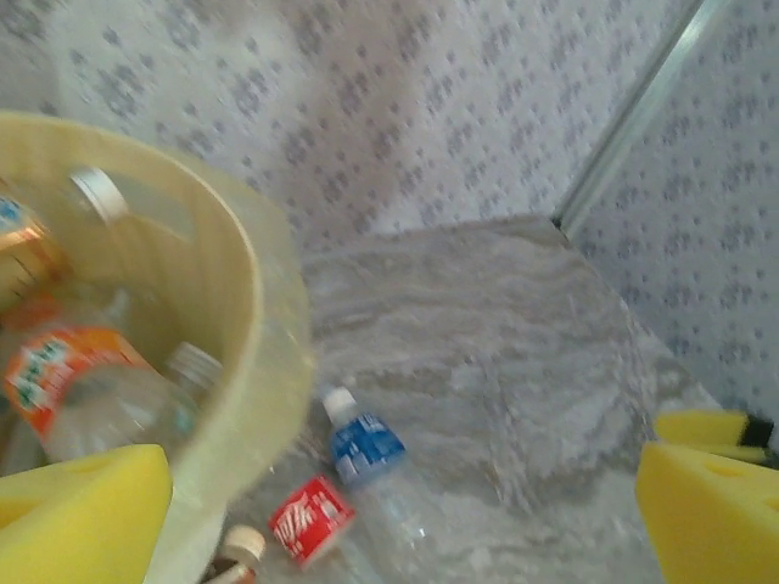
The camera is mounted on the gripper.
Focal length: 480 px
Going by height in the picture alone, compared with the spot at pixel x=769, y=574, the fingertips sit higher.
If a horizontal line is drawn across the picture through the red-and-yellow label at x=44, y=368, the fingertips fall below it.
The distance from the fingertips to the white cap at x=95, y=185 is 277 mm.
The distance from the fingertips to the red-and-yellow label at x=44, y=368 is 208 mm.
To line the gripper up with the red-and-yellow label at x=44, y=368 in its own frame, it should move 166 mm to the left and 55 mm down.
